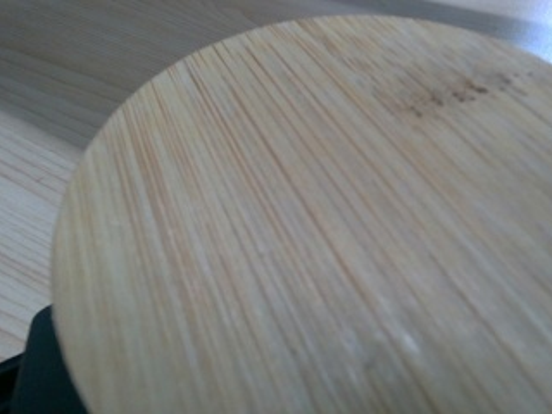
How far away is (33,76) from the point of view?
9.77 inches

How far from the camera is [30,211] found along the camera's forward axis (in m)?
0.176

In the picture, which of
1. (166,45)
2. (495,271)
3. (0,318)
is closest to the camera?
(495,271)

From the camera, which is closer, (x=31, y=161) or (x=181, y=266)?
(x=181, y=266)

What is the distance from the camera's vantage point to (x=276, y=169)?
0.203 ft

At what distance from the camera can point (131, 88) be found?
23.0 cm

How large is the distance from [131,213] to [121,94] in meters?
0.193

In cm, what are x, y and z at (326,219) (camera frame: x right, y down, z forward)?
(0.8, 0.2, 5.5)

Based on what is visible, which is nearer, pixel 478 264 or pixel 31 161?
pixel 478 264

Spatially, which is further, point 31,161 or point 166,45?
point 166,45

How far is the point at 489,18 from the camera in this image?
0.241 meters

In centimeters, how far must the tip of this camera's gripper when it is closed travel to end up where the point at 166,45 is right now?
20.7

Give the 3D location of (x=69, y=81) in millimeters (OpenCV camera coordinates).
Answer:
(-126, -77, 241)

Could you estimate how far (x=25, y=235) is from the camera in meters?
0.168

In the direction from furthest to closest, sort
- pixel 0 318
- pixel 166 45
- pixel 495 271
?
pixel 166 45 → pixel 0 318 → pixel 495 271

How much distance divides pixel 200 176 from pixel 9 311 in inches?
4.99

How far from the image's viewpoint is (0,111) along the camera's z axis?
0.746ft

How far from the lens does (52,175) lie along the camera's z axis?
19.0 cm

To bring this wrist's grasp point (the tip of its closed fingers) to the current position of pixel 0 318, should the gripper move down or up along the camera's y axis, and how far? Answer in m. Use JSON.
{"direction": "down", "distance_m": 0.034}

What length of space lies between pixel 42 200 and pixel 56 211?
1.1 centimetres

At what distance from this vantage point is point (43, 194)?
0.182 meters

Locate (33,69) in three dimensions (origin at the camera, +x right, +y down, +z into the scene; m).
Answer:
(-0.155, -0.088, 0.253)

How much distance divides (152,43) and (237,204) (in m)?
0.242

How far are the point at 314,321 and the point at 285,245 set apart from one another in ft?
0.038

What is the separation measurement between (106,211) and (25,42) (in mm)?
287

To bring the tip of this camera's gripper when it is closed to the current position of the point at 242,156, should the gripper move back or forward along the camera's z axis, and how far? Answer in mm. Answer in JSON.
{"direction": "back", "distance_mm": 47}

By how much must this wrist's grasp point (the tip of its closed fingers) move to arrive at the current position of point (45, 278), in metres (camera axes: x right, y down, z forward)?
(-0.107, 0.021, 0.042)
